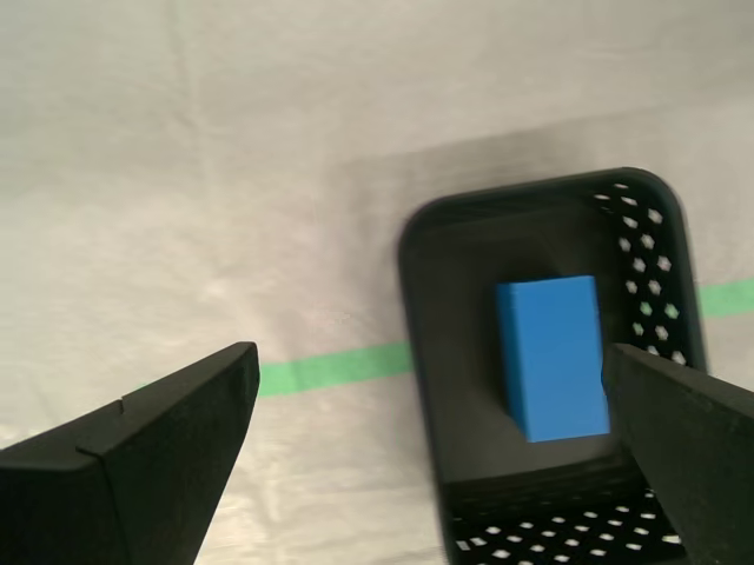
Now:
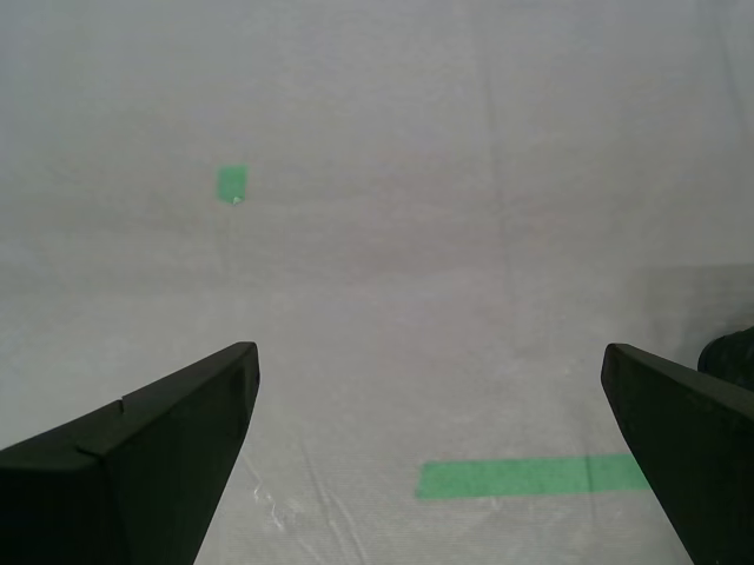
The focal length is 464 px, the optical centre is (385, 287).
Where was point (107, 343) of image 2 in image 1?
out of view
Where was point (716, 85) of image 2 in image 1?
out of view
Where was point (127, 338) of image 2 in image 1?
out of view
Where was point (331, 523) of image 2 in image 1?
hidden
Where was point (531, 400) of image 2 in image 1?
[237, 315]
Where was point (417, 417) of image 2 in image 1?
[133, 344]
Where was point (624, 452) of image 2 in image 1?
[327, 351]
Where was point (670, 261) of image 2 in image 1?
[375, 151]
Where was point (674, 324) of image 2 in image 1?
[378, 219]
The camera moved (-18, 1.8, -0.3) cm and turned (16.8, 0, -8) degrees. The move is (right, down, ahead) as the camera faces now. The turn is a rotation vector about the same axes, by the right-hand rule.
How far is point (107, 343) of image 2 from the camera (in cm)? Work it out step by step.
Match in image 1: out of view, so can't triangulate
Estimated depth ≈ 27.4 cm
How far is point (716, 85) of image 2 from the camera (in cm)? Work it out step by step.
Match in image 1: out of view, so can't triangulate
Estimated depth ≈ 32.3 cm
